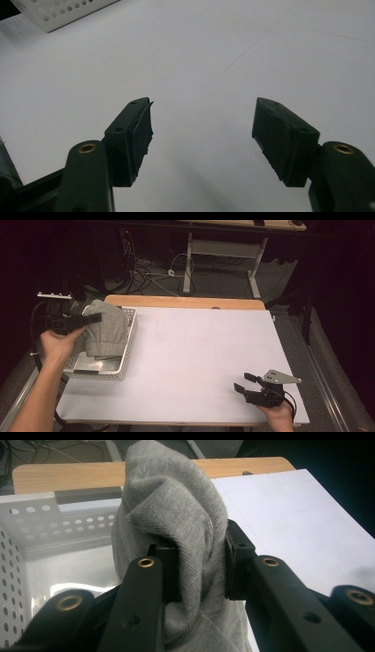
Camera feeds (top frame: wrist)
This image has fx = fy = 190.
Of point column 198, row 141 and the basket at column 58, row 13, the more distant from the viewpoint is the basket at column 58, row 13.
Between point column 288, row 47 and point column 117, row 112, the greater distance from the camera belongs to point column 288, row 47.
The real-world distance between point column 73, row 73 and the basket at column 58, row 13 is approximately 17.8 cm.
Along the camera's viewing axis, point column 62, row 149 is 17.3 cm out.
